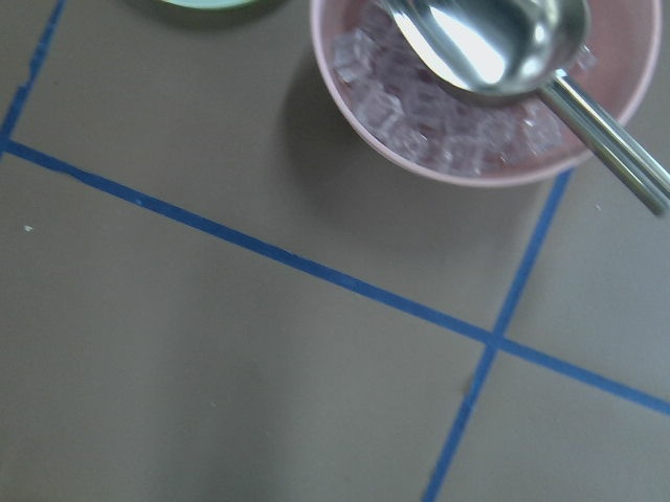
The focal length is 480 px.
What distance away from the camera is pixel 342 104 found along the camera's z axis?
0.943ft

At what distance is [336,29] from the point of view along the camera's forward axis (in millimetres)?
317

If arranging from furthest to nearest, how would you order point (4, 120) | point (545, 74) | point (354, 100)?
point (4, 120)
point (354, 100)
point (545, 74)

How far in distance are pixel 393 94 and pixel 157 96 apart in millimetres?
178

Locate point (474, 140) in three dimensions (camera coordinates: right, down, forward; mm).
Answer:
(91, -71, 318)

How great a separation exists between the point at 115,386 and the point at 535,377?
1.047 ft

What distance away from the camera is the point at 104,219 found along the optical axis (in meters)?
0.363

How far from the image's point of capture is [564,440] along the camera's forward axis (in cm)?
37.3

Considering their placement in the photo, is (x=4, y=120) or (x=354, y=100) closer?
(x=354, y=100)

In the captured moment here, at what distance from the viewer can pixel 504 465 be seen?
0.372 metres

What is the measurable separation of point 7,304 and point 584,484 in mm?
460

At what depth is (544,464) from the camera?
0.372 meters

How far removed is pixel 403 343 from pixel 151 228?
0.689ft

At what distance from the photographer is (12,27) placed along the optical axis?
0.362 meters

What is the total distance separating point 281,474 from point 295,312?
4.86 inches

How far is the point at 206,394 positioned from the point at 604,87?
350 mm

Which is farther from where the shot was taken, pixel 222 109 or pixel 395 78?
pixel 222 109

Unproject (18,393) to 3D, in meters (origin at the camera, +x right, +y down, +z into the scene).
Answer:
(-0.238, 0.108, 0.361)

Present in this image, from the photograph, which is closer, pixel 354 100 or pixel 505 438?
pixel 354 100

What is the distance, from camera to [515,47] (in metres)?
0.287

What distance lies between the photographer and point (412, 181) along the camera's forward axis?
37.0cm

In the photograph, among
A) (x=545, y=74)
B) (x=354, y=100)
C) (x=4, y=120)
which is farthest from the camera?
(x=4, y=120)

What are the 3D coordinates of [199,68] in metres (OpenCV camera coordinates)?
(-0.103, -0.137, 0.366)
